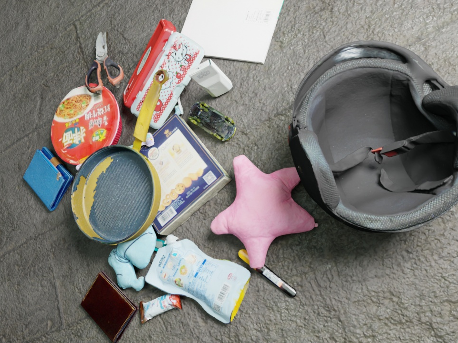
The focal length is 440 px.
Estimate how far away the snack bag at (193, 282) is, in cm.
82.8
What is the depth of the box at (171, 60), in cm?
92.7
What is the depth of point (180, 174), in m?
0.876
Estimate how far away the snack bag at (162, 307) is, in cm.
86.4
